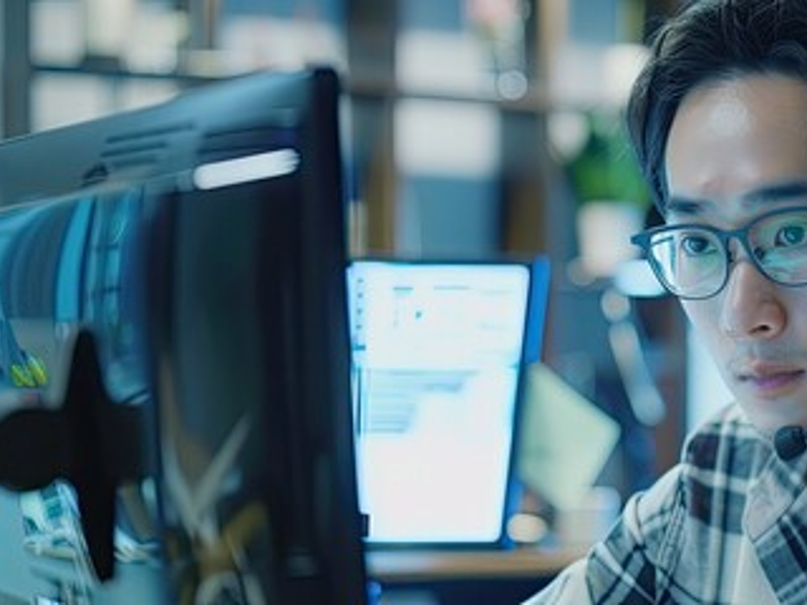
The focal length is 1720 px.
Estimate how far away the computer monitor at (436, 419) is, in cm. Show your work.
Edge pixels: (447, 261), (447, 546)
Actual size ≈ 35.0 cm
Size in the image = 546 - 261 = 285 px
Depth = focal length × actual size / size in the image = 1720 × 35.0 / 285 = 211.2 cm
